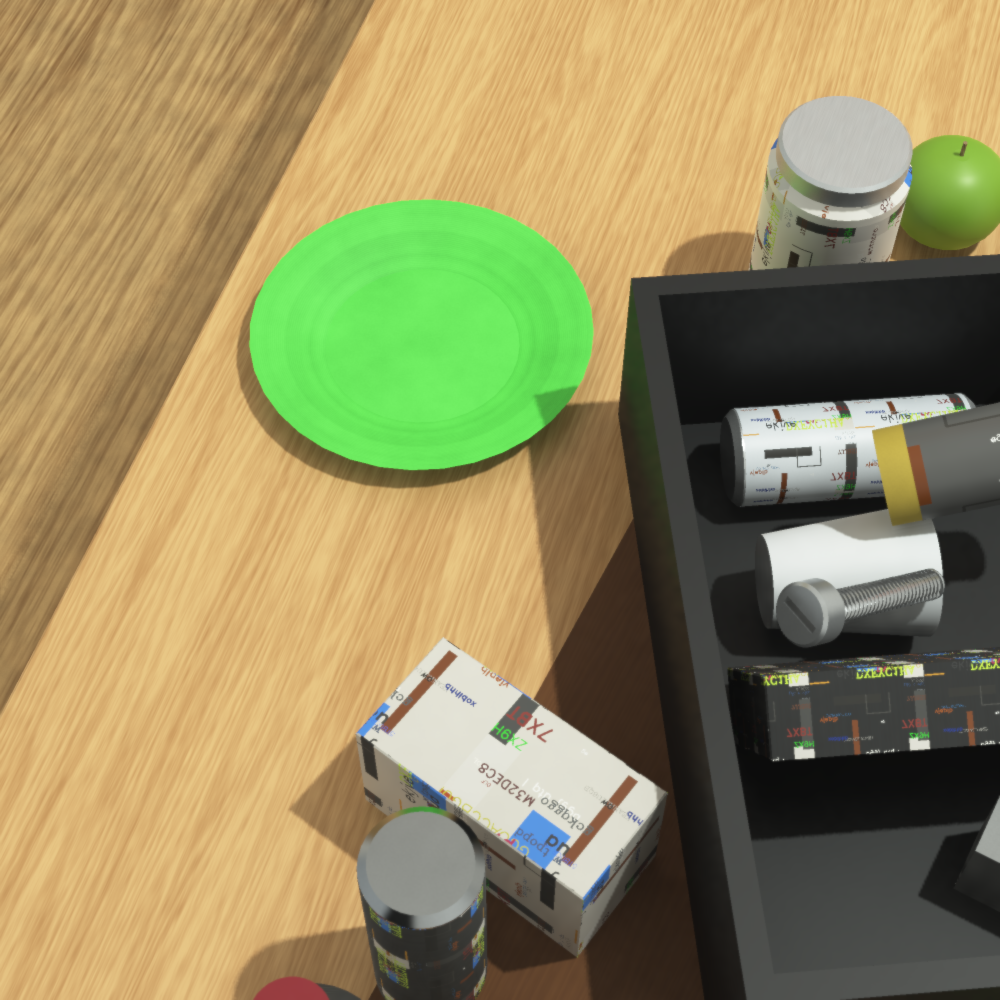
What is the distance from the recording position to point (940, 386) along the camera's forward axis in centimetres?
100.1

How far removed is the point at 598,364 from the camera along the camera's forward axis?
1040mm

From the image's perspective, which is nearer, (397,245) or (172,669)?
(172,669)

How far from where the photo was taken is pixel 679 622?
83.0 cm

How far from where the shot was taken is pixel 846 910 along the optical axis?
0.856 meters

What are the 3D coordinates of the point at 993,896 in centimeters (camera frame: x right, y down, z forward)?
(23.4, 18.8, 84.6)

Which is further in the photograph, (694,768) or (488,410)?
(488,410)

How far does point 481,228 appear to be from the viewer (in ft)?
3.533

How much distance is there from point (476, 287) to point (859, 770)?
369 mm

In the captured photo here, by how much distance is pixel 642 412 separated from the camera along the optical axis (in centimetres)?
91.1

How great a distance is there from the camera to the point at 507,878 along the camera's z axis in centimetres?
83.0

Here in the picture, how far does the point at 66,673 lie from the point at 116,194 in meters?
1.456

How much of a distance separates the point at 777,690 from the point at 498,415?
0.273m

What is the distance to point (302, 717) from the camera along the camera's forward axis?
0.916 m

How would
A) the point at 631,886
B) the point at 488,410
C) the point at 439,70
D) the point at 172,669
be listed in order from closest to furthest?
the point at 631,886 → the point at 172,669 → the point at 488,410 → the point at 439,70

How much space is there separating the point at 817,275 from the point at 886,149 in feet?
0.301

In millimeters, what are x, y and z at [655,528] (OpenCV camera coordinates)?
(78, 14, 892)
